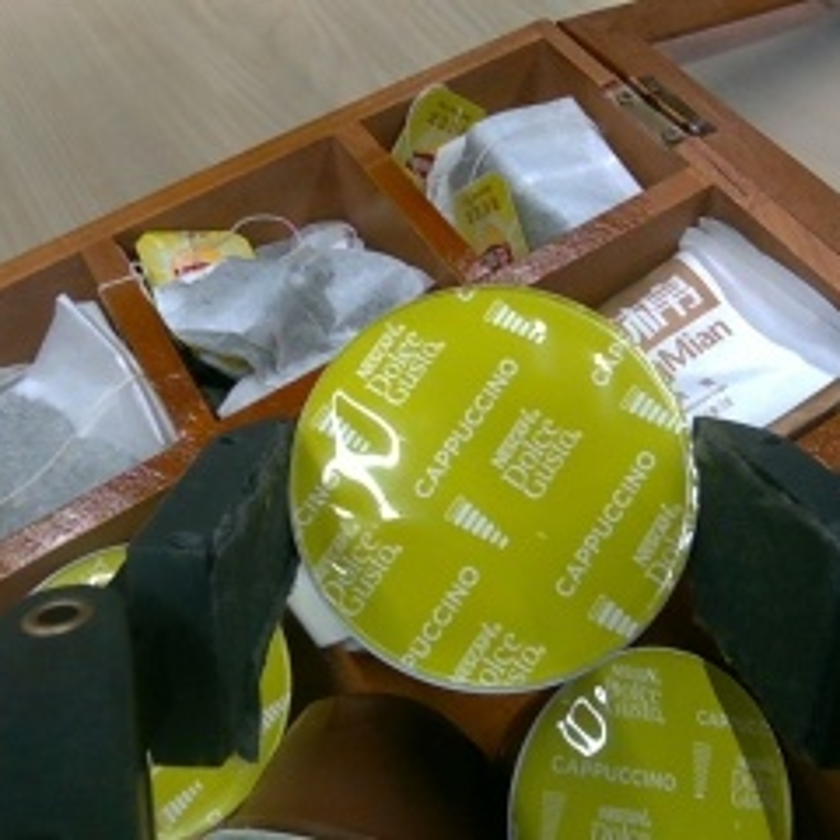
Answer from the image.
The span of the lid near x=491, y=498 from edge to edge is 4.6 cm.
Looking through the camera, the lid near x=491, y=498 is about 8.5 cm away.
